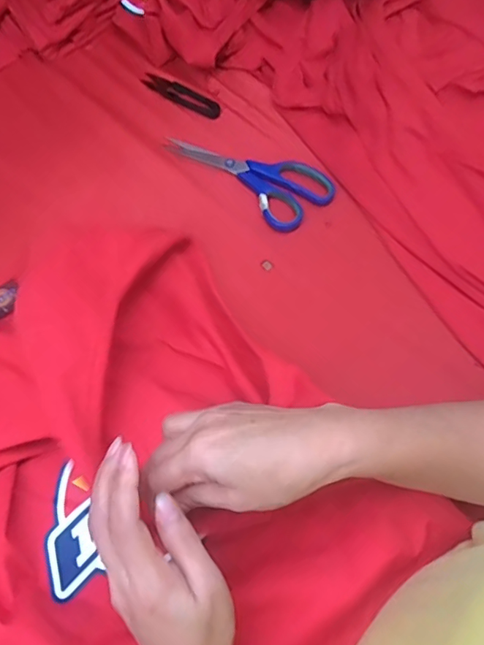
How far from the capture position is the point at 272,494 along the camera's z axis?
281 millimetres

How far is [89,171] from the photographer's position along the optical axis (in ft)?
1.71

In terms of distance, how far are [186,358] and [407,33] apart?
0.40 meters

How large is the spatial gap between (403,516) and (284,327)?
0.18 meters

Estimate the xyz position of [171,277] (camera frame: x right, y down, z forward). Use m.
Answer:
(-0.065, -0.041, 0.453)

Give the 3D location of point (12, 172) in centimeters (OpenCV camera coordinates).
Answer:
(-23.9, -15.6, 51.3)

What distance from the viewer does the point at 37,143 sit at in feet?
1.74

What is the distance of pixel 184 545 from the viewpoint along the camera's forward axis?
0.28 meters

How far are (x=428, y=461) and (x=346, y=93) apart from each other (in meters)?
0.40

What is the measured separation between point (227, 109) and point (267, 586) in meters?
0.48

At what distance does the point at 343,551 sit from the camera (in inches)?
14.12

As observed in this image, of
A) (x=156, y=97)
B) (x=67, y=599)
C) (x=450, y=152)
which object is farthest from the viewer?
(x=156, y=97)

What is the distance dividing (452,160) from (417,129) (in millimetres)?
46

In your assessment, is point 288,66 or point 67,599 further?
point 288,66

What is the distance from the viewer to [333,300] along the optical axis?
1.595 feet

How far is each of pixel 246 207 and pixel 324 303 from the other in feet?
0.41

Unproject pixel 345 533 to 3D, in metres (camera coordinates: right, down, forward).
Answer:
(0.077, 0.158, 0.363)

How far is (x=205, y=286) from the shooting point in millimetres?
450

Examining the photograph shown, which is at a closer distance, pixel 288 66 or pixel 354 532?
pixel 354 532

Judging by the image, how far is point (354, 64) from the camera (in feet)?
1.80

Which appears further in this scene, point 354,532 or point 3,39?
point 3,39

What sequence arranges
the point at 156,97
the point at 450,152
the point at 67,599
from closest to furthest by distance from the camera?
the point at 67,599 → the point at 450,152 → the point at 156,97

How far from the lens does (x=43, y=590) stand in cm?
34.7
